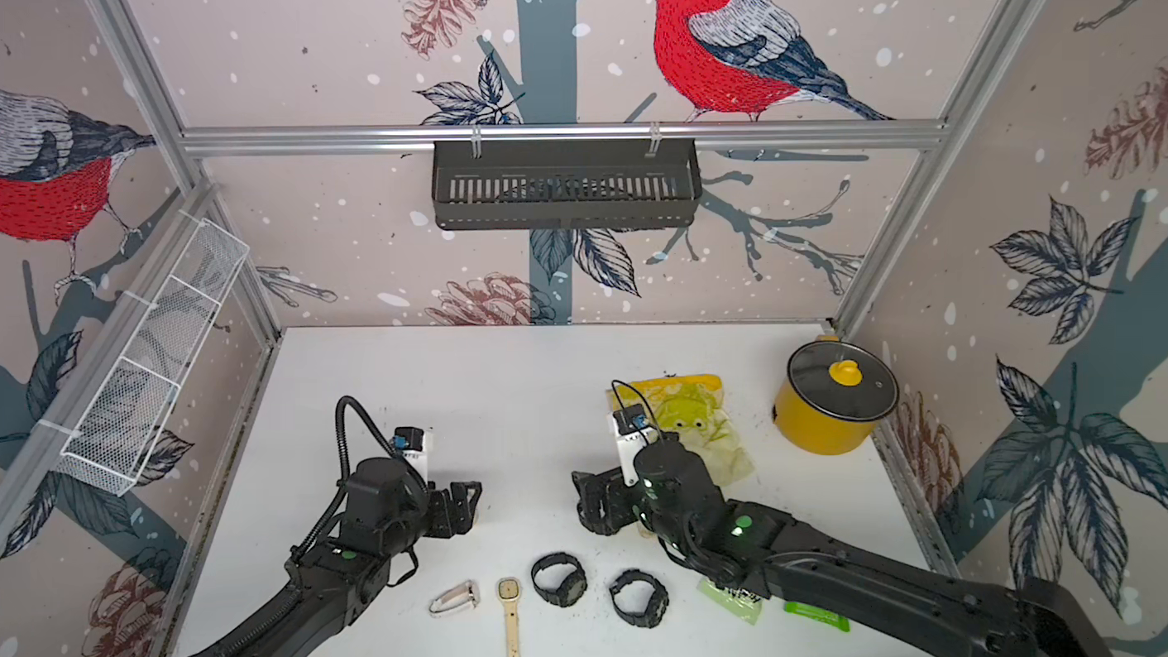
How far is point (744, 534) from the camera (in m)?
0.59
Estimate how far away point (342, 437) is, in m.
0.67
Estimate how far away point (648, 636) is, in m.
0.84
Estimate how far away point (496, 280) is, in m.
1.20
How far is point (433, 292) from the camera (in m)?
1.22
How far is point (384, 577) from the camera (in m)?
0.67
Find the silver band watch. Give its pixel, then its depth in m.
(463, 595), 0.879 m
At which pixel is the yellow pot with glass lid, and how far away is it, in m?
(831, 395), 0.972 m
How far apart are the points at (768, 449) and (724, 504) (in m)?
0.46
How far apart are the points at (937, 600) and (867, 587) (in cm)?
4.9
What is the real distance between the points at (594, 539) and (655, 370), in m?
0.38
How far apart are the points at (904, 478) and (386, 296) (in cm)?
102.6
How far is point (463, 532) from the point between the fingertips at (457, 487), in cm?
10.1
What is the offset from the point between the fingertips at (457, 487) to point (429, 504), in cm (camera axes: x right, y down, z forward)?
-2.4, 0.3, -10.1
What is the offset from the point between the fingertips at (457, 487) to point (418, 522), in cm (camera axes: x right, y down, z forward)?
-3.4, 2.1, -12.6
